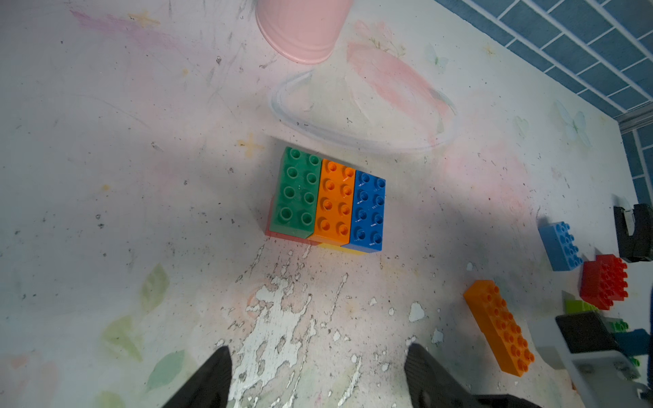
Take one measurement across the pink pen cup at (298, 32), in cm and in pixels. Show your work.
True span ~ 8.3 cm
Edges: (261, 32), (340, 32)
Apparent span = 340 - 261 = 79 px
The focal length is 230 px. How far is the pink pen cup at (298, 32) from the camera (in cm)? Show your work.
Depth = focal length * true span / apparent span = 230 * 8.3 / 79 = 24.2 cm
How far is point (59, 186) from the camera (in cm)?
16.2
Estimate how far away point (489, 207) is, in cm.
31.9
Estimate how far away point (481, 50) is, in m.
0.401
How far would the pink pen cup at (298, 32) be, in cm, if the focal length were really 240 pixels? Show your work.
Depth = focal length * true span / apparent span = 240 * 8.3 / 79 = 25.2 cm
